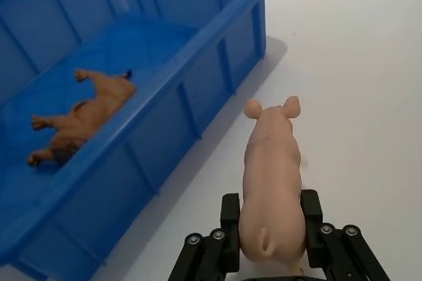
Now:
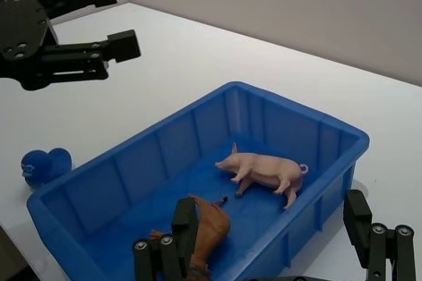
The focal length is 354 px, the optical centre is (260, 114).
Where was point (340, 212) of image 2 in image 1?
[258, 75]
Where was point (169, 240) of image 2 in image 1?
on the gripper
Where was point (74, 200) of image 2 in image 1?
out of view
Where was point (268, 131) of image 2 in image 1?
out of view
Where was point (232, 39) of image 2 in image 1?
out of view
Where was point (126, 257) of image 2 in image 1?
out of view
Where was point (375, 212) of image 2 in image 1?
[297, 65]
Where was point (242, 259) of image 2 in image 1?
[116, 120]
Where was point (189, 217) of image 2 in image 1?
on the gripper
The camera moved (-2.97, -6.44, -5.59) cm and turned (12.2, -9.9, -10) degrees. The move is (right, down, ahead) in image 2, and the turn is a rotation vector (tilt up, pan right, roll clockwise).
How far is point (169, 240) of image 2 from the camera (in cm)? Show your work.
Match in image 1: it moves with the camera, so can't triangulate
Depth by eye ≈ 14.8 cm
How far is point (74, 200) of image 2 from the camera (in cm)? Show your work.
Match in image 1: out of view, so can't triangulate
Depth by eye ≈ 30.2 cm
